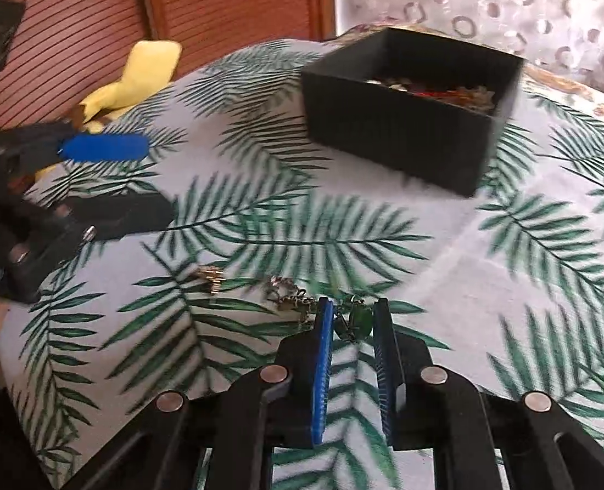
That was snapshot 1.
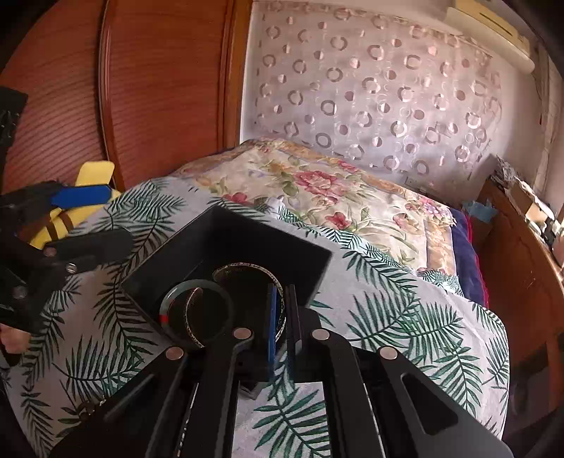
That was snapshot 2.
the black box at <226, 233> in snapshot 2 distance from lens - 9 inches
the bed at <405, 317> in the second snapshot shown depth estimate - 8 inches
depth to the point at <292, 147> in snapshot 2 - 51 inches
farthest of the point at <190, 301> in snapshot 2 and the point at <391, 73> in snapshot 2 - the point at <391, 73> in snapshot 2
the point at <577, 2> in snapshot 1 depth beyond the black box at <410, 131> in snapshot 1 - 31 inches
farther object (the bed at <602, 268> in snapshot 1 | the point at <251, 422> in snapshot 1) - the bed at <602, 268> in snapshot 1
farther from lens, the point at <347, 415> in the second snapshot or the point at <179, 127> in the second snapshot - the point at <179, 127> in the second snapshot
